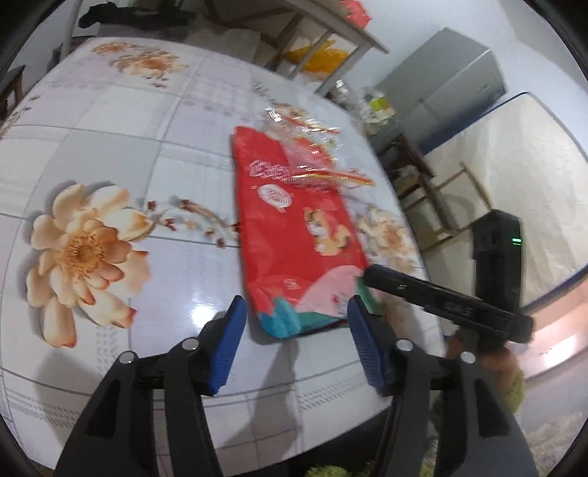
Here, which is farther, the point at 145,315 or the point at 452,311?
the point at 452,311

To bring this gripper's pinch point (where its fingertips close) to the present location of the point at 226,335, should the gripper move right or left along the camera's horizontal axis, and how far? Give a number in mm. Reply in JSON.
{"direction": "left", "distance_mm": 27}

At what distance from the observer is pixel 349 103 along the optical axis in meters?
1.301

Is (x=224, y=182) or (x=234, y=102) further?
(x=234, y=102)

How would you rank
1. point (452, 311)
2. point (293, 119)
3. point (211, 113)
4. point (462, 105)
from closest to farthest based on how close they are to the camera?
point (452, 311) < point (211, 113) < point (293, 119) < point (462, 105)

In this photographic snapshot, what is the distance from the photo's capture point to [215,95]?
0.238m

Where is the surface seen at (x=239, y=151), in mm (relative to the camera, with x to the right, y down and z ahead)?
(-52, -91, 197)

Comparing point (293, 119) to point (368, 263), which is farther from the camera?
point (293, 119)

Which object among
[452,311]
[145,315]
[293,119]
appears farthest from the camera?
[293,119]

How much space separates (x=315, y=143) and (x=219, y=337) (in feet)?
0.970

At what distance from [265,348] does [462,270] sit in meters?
1.628

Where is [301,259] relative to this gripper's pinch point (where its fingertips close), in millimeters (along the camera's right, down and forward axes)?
(7, -25, 53)

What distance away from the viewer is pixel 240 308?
4.23 inches

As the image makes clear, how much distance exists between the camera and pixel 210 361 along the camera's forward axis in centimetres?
7.0

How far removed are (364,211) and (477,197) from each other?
1562mm

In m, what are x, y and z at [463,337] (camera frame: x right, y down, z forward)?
(0.158, 0.084, 0.155)

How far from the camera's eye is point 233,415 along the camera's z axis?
10.1 cm

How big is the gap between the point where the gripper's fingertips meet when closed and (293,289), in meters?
0.029

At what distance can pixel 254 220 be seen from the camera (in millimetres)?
172

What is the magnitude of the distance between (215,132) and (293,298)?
0.182 m

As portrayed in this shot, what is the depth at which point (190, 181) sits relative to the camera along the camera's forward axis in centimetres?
16.0

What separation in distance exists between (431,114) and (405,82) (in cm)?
38.0

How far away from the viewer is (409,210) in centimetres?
165.2

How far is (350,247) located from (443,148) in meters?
1.922

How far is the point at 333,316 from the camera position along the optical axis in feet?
0.527

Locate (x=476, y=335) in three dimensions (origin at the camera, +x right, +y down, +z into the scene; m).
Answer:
(0.165, 0.080, 0.144)

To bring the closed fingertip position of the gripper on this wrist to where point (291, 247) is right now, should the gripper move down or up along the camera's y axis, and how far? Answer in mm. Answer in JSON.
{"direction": "up", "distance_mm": 35}
